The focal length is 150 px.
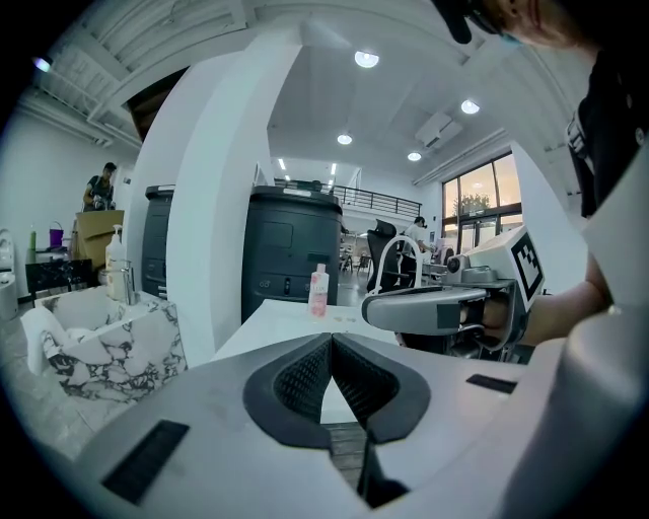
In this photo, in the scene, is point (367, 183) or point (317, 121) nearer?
point (317, 121)

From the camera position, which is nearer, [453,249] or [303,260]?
[303,260]

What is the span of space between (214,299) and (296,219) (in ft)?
1.667

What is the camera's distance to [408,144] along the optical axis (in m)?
4.565

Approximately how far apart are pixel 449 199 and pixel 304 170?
20.013ft

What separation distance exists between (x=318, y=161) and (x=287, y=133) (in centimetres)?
165.4

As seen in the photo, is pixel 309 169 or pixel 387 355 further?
pixel 309 169

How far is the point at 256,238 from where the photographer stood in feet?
2.358

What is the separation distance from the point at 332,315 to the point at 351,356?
0.560 m

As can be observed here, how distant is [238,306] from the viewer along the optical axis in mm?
638

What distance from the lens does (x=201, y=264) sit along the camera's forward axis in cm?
41.2

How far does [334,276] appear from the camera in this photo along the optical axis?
2.740 ft

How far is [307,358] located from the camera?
79mm

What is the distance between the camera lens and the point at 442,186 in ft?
17.588

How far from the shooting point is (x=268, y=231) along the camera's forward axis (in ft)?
2.380

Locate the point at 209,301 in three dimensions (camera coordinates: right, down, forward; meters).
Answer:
(-0.397, 0.144, 0.423)

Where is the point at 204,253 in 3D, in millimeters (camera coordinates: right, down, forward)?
(-399, -14, 412)

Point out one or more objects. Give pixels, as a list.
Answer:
- basket (111, 349)
